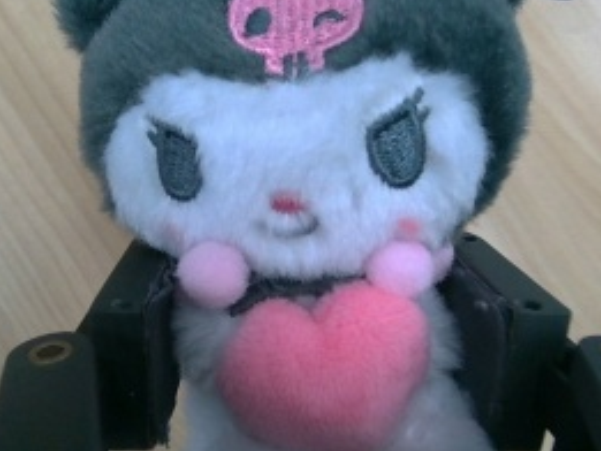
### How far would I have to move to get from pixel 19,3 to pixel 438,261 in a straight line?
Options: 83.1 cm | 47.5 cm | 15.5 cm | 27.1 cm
27.1 cm

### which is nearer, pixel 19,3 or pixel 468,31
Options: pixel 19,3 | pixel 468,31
pixel 468,31

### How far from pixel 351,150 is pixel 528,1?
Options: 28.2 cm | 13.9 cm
28.2 cm

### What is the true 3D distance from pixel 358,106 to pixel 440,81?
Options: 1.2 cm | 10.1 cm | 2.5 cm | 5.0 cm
1.2 cm

